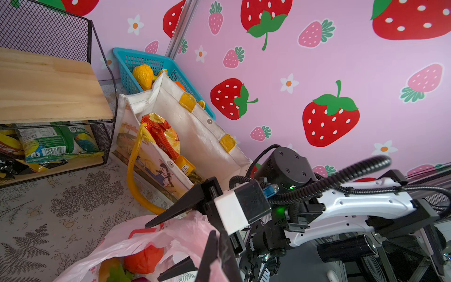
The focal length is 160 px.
What forward advance puts the fingertips level with the bag handle at (144, 135)? (Unit: centimetres)
about 20.8 cm

What forward advance puts the fingertips level with the red-orange snack packet at (163, 133)? (Unit: centimetres)
about 29.6 cm

How far do I shift left or right to line up with the red-orange snack packet at (163, 133)? (Unit: centimetres)
left by 13.0 cm

Q: lateral offset of the bag handle at (144, 135) from the end effector's fingertips. (Unit: centimetres)
left by 13.2 cm

